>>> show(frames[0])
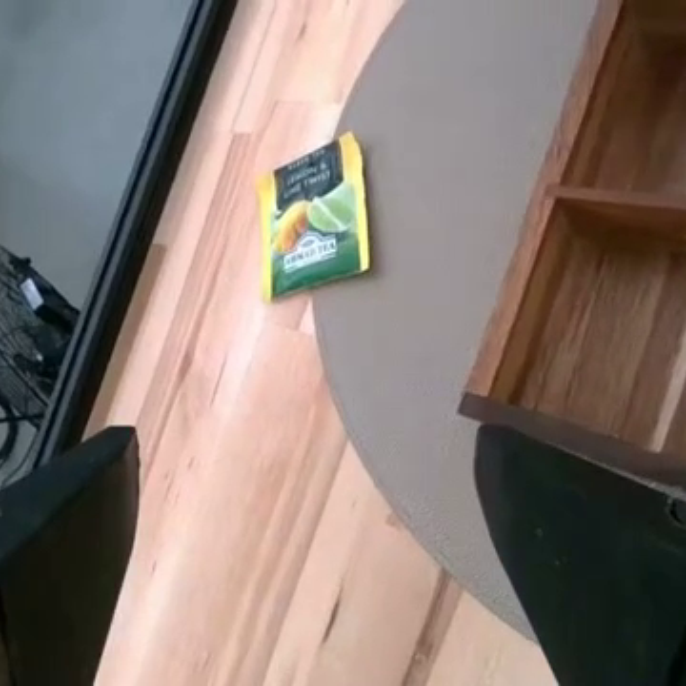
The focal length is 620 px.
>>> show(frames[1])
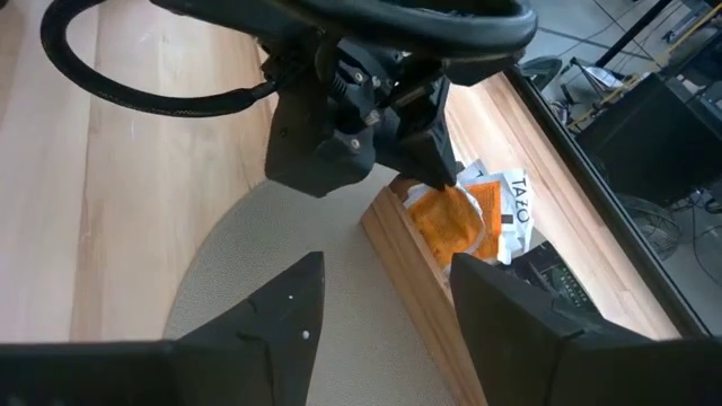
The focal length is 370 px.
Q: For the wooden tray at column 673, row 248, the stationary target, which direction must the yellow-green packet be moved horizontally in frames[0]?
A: Right
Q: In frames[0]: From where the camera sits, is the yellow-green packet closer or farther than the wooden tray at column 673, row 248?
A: Farther
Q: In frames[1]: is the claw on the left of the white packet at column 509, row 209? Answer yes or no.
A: Yes
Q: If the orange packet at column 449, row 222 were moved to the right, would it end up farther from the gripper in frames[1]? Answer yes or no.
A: Yes
